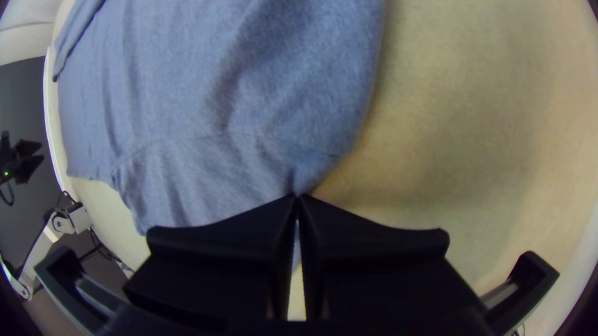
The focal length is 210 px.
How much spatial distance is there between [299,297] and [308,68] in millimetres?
165

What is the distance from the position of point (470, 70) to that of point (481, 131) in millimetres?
31

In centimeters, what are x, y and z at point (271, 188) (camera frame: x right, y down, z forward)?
(-1.4, 2.4, 11.0)

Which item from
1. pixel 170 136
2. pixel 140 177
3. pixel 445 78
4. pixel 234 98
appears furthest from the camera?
pixel 140 177

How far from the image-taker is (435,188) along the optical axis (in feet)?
0.302

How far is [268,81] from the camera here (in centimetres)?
9.8

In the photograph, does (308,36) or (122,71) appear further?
(122,71)

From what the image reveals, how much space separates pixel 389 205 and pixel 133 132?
0.192 metres

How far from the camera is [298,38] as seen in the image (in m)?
0.089

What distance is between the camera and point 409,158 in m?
0.093

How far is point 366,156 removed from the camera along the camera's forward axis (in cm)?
9.8

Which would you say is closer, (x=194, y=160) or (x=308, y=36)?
(x=308, y=36)

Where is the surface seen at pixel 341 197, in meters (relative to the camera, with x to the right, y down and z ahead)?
(0.022, 0.029, 0.107)

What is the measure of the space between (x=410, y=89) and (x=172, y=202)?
0.567 ft

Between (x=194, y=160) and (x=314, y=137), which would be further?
(x=194, y=160)

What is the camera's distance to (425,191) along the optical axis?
0.309 ft

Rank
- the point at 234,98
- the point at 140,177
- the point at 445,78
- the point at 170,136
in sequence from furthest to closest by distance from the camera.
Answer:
the point at 140,177 → the point at 170,136 → the point at 234,98 → the point at 445,78

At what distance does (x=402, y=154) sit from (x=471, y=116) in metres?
0.042

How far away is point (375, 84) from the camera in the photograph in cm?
8.9

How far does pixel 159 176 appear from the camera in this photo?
13.8 centimetres

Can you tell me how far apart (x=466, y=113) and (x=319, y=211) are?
0.083 meters

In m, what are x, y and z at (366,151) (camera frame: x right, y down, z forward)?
(0.032, 0.004, 0.098)

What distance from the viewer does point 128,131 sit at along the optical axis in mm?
141
